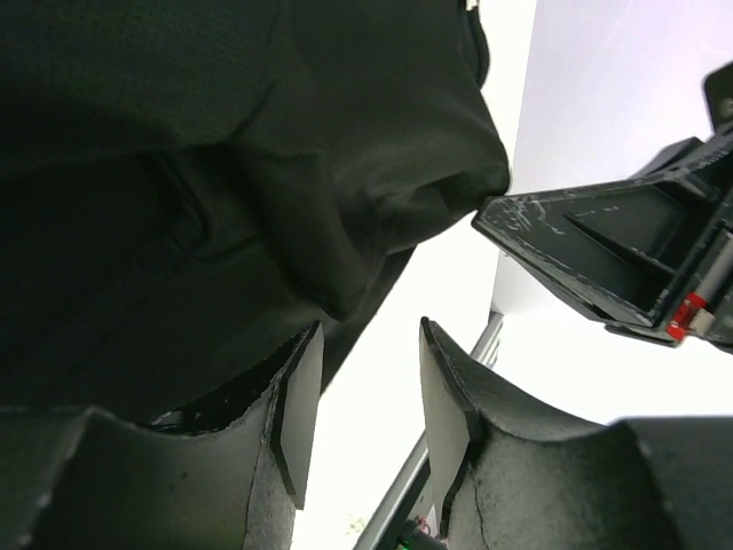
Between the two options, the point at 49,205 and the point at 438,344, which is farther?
the point at 438,344

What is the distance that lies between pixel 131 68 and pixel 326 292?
0.09m

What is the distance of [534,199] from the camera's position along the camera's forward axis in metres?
0.18

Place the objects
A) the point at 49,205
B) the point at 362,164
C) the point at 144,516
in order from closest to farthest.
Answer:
the point at 144,516, the point at 49,205, the point at 362,164

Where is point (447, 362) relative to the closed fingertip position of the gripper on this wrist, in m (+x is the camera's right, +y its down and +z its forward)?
(0.019, 0.002, -0.042)

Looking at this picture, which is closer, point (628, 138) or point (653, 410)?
point (628, 138)

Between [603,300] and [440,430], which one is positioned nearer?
[440,430]

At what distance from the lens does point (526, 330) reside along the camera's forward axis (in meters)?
0.57

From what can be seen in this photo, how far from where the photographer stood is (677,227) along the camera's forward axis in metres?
0.19

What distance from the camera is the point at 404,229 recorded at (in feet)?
0.65

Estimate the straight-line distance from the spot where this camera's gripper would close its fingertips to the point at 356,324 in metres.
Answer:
0.05

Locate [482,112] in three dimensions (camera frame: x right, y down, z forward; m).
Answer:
(0.050, -0.074, 0.203)

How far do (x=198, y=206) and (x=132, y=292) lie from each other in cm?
2.4

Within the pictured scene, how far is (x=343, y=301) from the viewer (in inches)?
6.08

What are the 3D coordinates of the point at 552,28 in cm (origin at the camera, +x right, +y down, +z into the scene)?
(15.3, -21.2, 37.9)

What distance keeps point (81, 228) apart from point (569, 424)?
0.09 meters

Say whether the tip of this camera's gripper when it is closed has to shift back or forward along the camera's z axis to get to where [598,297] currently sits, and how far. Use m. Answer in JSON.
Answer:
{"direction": "forward", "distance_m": 0.034}

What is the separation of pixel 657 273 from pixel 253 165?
16.4cm

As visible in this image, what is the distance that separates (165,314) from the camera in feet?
0.35

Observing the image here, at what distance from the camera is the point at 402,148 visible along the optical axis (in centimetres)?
16.1

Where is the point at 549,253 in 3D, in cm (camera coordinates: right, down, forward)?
(7.3, -1.0, 18.5)

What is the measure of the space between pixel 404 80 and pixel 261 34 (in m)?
0.08

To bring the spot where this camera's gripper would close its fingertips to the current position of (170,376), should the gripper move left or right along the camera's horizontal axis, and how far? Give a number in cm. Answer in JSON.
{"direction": "left", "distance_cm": 5.1}

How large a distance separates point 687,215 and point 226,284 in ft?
0.60

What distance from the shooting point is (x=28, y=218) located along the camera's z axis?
0.08 metres

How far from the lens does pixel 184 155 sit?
0.324ft

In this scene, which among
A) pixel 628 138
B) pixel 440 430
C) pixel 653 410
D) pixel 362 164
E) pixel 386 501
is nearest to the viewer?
pixel 440 430
